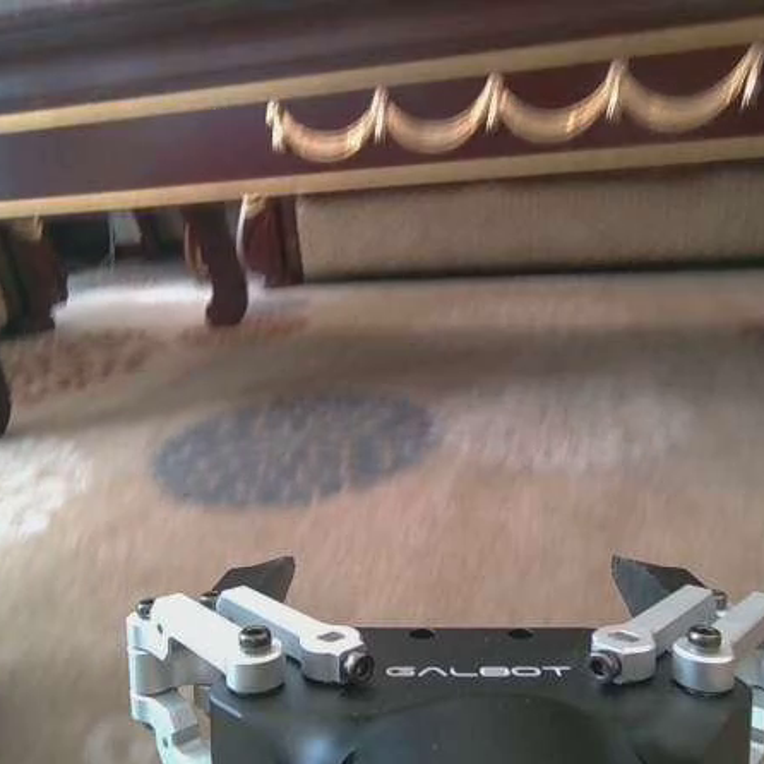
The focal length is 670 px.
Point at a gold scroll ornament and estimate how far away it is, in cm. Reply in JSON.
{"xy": [622, 95], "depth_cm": 59.2}
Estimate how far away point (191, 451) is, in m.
0.87
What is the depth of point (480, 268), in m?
1.84
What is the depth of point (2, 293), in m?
1.56
